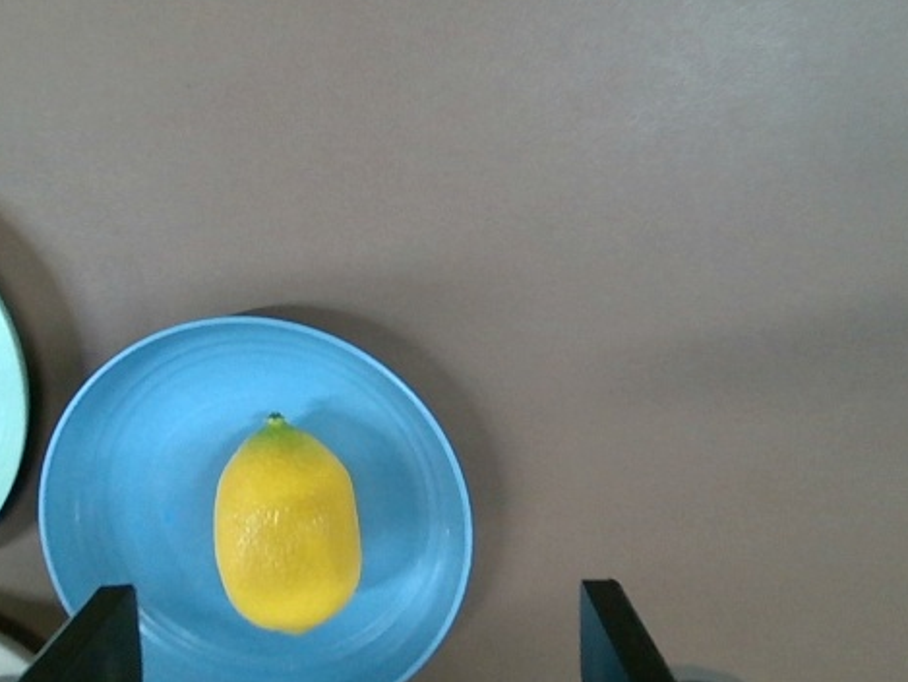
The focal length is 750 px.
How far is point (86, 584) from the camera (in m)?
0.340
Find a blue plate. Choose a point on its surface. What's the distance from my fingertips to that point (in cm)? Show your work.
Where the fingertips would meet: pixel (361, 591), depth ≈ 16.4 cm
Blue plate: pixel (146, 440), depth ≈ 34.2 cm
Forward = object depth − fingertip depth = 34.2 − 16.4 = 17.8 cm
Right of the fingertips ≈ -11.1 cm
Down from the fingertips ≈ -0.4 cm
Straight-line distance = √(forward² + right² + down²) = √(17.8² + (-11.1)² + (-0.4)²) = 21.0 cm
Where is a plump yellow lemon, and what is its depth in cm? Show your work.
Position in the image: (283, 510)
Opposite edges: (276, 413), (295, 631)
Apparent size = √((295 − 276)² + (631 − 413)²) = 219 px
Actual size ≈ 8.8 cm
Distance from the camera = focal length × actual size ÷ apparent size = 750 × 8.8 ÷ 219 = 30.1 cm
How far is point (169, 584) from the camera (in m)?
0.352
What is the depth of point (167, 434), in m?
0.343
